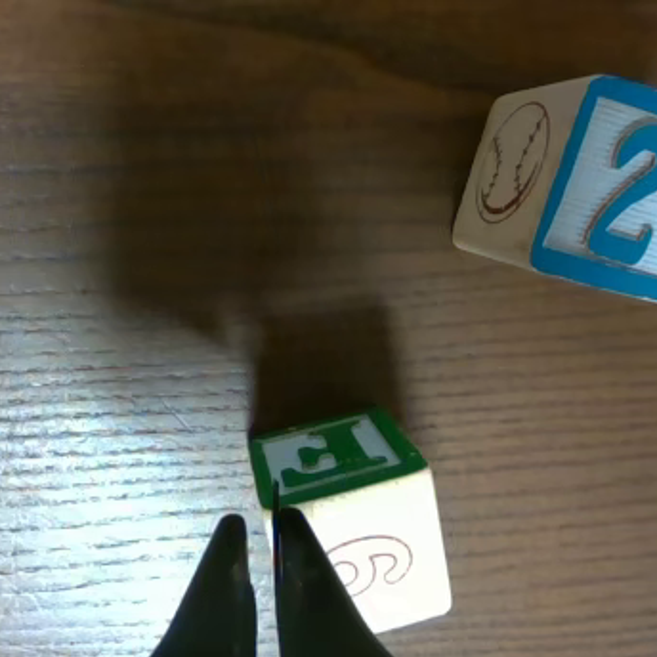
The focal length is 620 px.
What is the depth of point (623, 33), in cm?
11.7
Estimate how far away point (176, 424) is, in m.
0.128
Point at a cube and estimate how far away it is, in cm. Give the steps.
Pixel: (612, 159)
Endpoints: (573, 279), (635, 83)
Apparent span = sqrt((635 - 573)^2 + (279 - 83)^2) = 206 px
Physical span: about 2.9 cm
Distance from the camera = focal length * physical span / apparent span = 620 * 2.9 / 206 = 8.7 cm
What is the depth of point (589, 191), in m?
0.093
